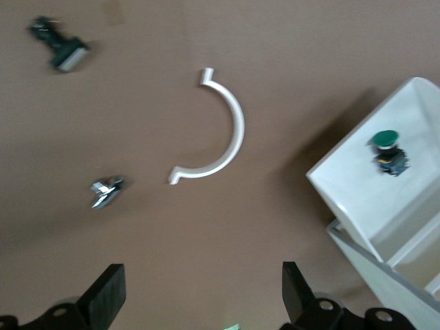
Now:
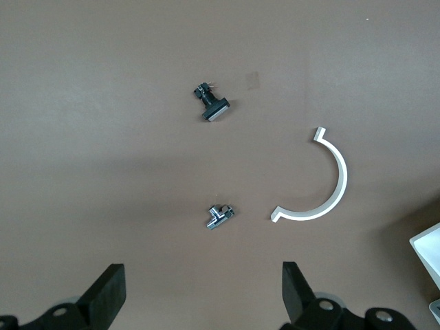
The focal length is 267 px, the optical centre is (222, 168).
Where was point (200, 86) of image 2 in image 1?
[38, 22]
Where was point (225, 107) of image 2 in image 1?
[83, 51]
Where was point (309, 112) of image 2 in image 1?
[191, 51]
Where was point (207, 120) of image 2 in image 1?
[61, 71]
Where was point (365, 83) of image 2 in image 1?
[246, 13]
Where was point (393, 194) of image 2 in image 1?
[288, 132]
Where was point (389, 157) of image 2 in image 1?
[280, 95]
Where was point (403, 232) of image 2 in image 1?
[299, 169]
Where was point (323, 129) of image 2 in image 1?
[210, 70]
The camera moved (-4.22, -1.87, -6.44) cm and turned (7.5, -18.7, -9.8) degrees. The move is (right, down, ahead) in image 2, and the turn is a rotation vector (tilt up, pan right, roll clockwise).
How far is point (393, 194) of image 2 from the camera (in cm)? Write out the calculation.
Match in image 1: (288, 132)
Lens distortion: small
Without the rotation = (288, 132) rotated by (-7.5, 18.7, 9.8) degrees = (395, 186)
Parallax in y = 186 - 194 = -8 px, too small to triangulate
Estimated depth ≈ 49.5 cm
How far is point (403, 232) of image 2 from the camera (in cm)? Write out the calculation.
Match in image 1: (299, 169)
Lens distortion: small
Without the rotation = (299, 169) rotated by (-7.5, 18.7, 9.8) degrees = (404, 232)
Parallax in x = 404 - 403 = 1 px, too small to triangulate
Estimated depth ≈ 50.8 cm
